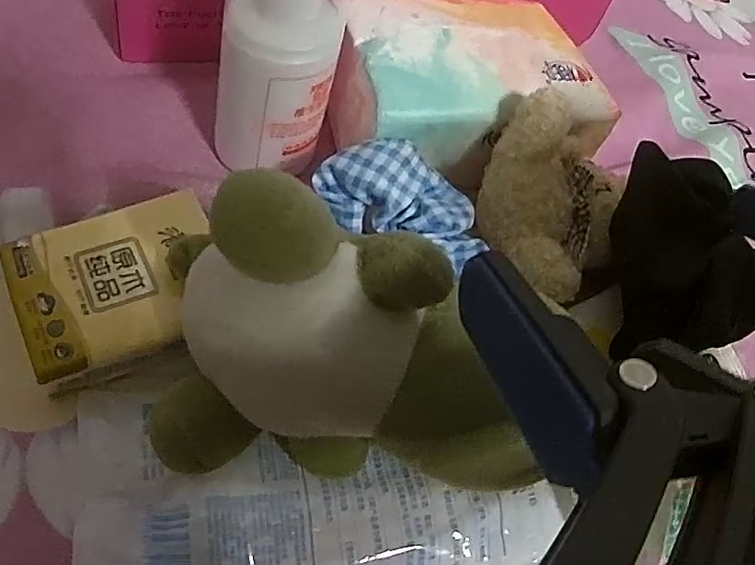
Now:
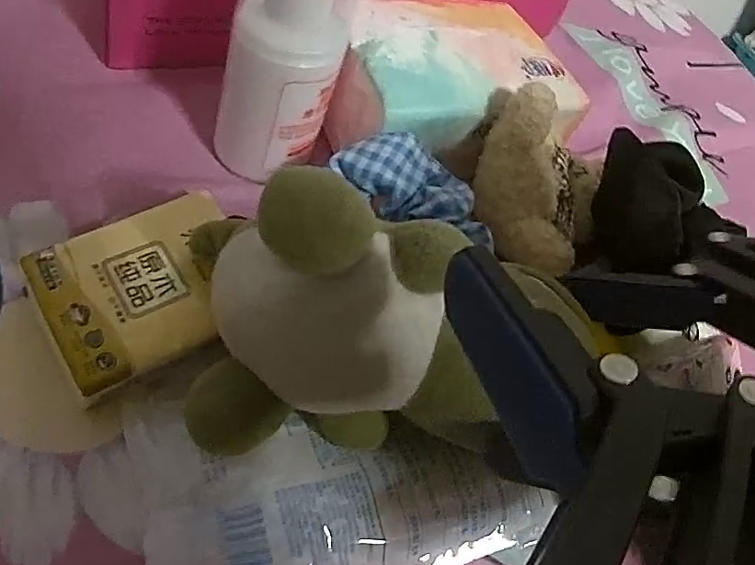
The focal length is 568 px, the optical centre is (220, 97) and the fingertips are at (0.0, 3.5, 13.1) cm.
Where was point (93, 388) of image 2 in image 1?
[49, 375]
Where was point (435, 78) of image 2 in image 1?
[439, 80]
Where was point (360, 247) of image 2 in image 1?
[322, 260]
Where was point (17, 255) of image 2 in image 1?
out of view
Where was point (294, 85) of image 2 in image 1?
[280, 82]
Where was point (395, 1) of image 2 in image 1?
out of view
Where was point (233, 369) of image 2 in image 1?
[198, 384]
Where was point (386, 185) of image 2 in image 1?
[379, 194]
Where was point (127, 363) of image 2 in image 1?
[84, 355]
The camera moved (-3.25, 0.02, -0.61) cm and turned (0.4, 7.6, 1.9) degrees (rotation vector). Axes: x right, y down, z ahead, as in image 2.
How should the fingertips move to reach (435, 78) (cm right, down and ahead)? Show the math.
Match in image 1: (439, 80)
Lens distortion: small
Without the rotation = (439, 80) rotated by (-0.4, -7.6, -1.9) degrees = (356, 79)
Disparity in x = 356 − 435 = -79 px
Pixels from centre = 356 − 220 = 136 px
Depth = (focal length × move right − pixels from centre × move ahead) ÷ disparity = (568 × (-3.25) − 136 × (-0.61)) ÷ (-79) = (-1846 − (-82.96)) ÷ (-79) = -1763.04 ÷ (-79) = 22.3 cm
Right of the camera ≈ 9.0 cm
Down from the camera ≈ -0.8 cm
From the fingertips = (right, down, depth) − fingertips = (9.0, -0.8, 22.3) − (0.0, 3.5, 13.1) = (9.0, -4.3, 9.2) cm
Between the fingers? no
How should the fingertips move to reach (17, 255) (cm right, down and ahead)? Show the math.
Match in image 1: out of view, so can't triangulate
Depth by eye ≈ 19.0 cm
Right of the camera ≈ -7.3 cm
Down from the camera ≈ 5.7 cm
From the fingertips = (right, down, depth) − fingertips = (-7.3, 5.7, 19.0) − (0.0, 3.5, 13.1) = (-7.3, 2.2, 5.9) cm
Between the fingers? no
